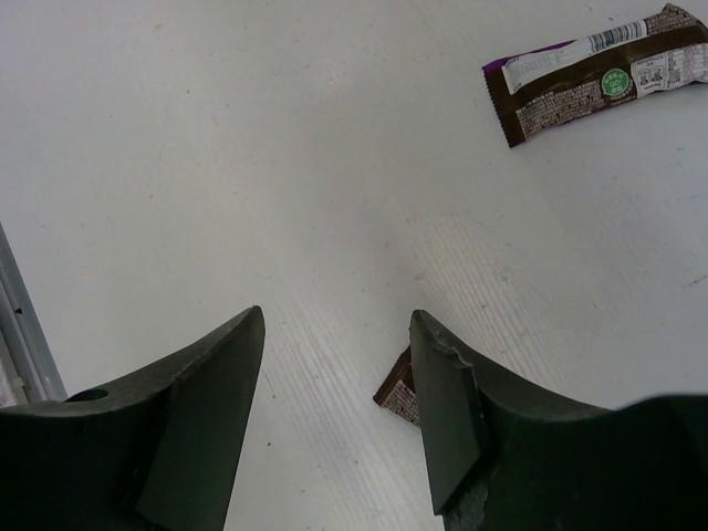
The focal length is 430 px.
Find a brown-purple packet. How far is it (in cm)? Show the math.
Position in the image: (554, 85)
Edges: (590, 37), (613, 106)
Size in the image = sqrt((613 - 590)**2 + (106 - 37)**2) = 73 px
Physical size ~ 4.6 cm
Distance from the camera = focal length * physical size / size in the image = 430 * 4.6 / 73 = 27.1 cm
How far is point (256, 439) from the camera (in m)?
0.307
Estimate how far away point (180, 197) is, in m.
0.338
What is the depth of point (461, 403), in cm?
8.1
